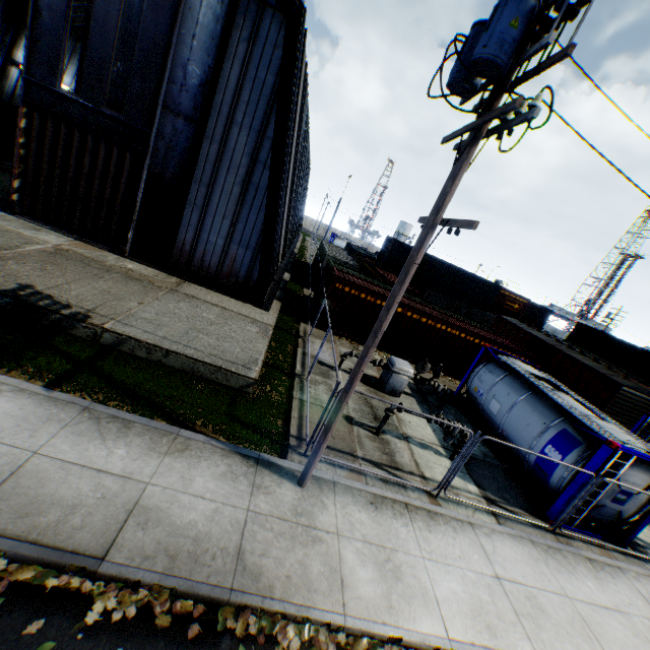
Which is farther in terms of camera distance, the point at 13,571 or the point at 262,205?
the point at 262,205

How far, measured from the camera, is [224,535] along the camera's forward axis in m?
5.49

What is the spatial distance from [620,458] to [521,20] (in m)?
10.8

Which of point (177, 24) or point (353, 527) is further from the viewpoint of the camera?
point (177, 24)

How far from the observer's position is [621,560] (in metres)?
9.36

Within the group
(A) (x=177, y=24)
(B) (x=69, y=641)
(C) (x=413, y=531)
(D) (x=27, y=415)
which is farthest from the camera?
(A) (x=177, y=24)

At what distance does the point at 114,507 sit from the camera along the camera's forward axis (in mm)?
5195

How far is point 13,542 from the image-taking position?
4.30 meters

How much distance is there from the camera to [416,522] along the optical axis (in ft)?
24.6

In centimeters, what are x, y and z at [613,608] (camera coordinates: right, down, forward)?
(670, 658, 754)

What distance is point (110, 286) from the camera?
35.7 ft

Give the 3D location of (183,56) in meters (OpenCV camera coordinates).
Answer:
(-5.17, -9.80, 11.85)

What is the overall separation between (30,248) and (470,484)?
16288mm

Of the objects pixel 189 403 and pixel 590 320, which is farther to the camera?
pixel 590 320

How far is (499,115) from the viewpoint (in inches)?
164

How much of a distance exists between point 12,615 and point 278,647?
10.9 feet

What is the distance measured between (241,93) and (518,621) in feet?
56.2

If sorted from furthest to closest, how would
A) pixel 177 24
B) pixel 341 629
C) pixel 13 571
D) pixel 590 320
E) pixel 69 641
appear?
pixel 590 320 > pixel 177 24 > pixel 341 629 > pixel 13 571 > pixel 69 641

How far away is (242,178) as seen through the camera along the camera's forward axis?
13.3 m

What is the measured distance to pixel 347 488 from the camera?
25.0ft

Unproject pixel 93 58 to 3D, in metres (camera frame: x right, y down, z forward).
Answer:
(-8.28, -9.55, 11.64)

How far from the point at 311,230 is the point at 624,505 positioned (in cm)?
7290

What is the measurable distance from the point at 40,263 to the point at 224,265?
621 cm
